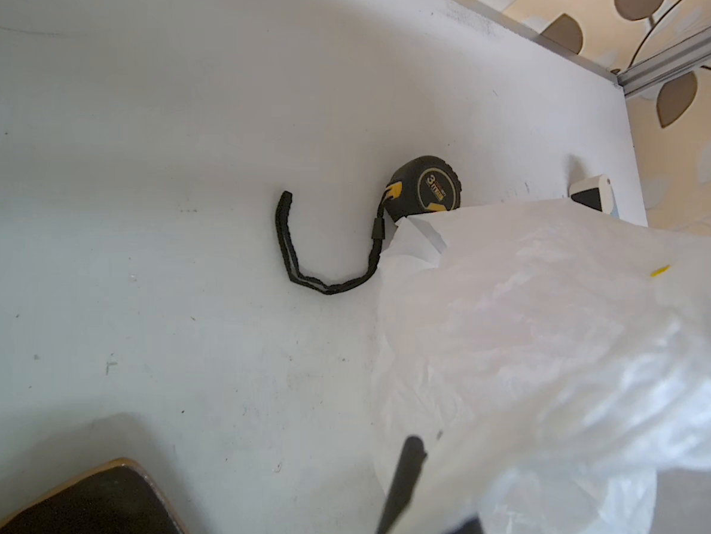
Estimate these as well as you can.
**How do pixel [330, 209] and pixel [161, 383] compare, which is closer to the camera?**
Pixel [161, 383]

**Please verify whether the lens is less than 50 cm from pixel [220, 17].**
Yes

**Guess how far pixel [446, 460] is from the lens. Give it in centimetres.**
8.4 cm

